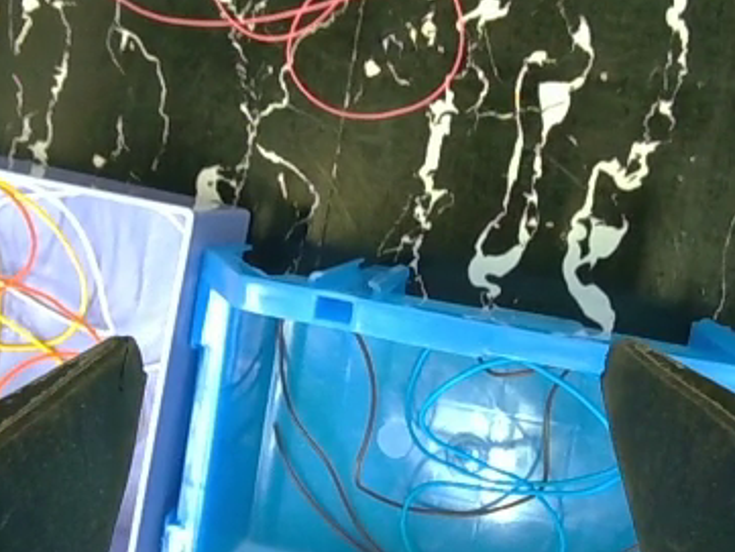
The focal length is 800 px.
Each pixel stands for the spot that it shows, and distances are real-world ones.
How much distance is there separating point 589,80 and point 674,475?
0.818ft

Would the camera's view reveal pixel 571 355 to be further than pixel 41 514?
Yes

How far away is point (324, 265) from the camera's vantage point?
0.360 metres

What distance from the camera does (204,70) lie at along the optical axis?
363 mm

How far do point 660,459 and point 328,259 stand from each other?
0.819 feet

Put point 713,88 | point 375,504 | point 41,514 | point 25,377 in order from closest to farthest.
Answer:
point 41,514, point 713,88, point 375,504, point 25,377

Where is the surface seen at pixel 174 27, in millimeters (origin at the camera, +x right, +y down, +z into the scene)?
(-89, -114, 364)

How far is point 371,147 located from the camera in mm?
351

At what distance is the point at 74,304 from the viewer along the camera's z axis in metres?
0.377

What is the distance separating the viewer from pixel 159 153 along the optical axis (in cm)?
37.0

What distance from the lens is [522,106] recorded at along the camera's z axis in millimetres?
338

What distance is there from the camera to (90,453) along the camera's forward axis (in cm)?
12.4

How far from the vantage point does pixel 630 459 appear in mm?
134

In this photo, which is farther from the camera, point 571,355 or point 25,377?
point 25,377

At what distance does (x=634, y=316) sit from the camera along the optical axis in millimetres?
336

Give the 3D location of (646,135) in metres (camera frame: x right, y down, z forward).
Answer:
(0.117, -0.059, 0.329)

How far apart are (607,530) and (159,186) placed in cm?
25.2

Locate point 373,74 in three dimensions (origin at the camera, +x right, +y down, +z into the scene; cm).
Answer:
(0.3, -8.9, 34.9)

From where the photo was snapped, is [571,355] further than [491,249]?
No

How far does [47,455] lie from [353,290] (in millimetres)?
155

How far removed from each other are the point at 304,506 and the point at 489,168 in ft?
0.569

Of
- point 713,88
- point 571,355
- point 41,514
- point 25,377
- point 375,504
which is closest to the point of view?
point 41,514

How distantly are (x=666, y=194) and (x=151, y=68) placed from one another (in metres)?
0.236
